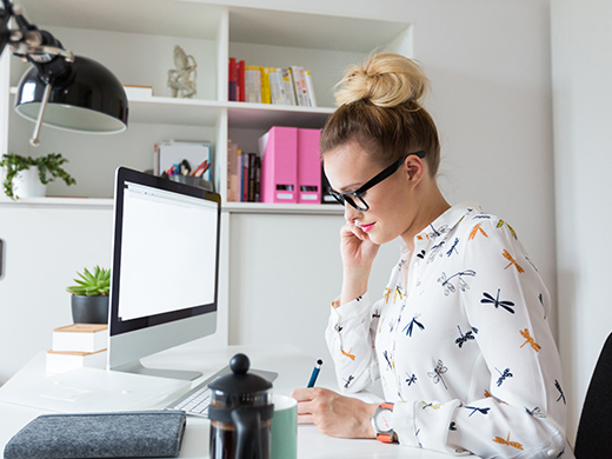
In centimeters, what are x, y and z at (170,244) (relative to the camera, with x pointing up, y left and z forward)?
(-3, 31, 113)

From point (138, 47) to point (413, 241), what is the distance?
1902 millimetres

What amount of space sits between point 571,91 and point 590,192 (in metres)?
0.49

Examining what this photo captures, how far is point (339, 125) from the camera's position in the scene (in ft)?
3.52

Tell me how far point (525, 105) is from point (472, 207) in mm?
1719

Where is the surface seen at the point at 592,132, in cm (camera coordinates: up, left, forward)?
(43, -126, 224)

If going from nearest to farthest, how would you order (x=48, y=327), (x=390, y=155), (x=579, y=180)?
1. (x=390, y=155)
2. (x=48, y=327)
3. (x=579, y=180)

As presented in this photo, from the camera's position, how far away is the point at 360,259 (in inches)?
51.8

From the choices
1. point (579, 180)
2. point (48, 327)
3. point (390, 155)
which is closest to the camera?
point (390, 155)

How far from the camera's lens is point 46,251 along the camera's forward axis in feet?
6.31

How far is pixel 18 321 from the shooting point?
1.89 meters

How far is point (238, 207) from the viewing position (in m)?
2.10

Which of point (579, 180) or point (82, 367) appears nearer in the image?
point (82, 367)

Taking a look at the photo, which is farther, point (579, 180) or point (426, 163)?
point (579, 180)

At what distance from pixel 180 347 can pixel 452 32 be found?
6.20 ft

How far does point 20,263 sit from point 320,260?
47.6 inches

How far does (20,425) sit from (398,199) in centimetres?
81

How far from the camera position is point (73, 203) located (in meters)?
1.94

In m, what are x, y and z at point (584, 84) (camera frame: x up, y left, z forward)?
(0.65, -1.25, 2.29)

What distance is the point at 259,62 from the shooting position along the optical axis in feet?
8.31

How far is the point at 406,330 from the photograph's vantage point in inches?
35.8

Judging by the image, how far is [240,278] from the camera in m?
2.12

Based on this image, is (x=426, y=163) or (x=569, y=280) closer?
(x=426, y=163)
